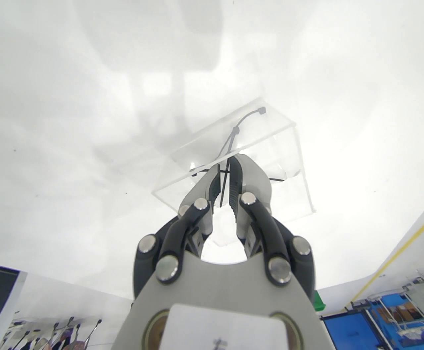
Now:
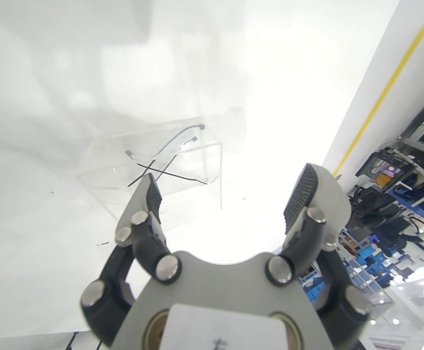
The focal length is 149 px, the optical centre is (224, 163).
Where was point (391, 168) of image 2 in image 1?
out of view
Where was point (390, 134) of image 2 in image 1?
out of view
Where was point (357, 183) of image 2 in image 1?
out of view
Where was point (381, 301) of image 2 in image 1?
out of view
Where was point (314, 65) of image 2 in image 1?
out of view
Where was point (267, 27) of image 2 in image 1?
out of view
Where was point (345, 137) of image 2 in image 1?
out of view
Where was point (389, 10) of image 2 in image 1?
out of view
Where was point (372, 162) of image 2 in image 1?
out of view
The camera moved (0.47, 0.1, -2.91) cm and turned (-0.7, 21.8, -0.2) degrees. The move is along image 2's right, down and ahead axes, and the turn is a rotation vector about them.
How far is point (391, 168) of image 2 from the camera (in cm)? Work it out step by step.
In image 1: out of view, so can't triangulate
Depth by eye ~ 204.0 cm
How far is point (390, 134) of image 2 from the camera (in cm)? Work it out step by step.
In image 1: out of view, so can't triangulate
Depth by eye ~ 196.5 cm
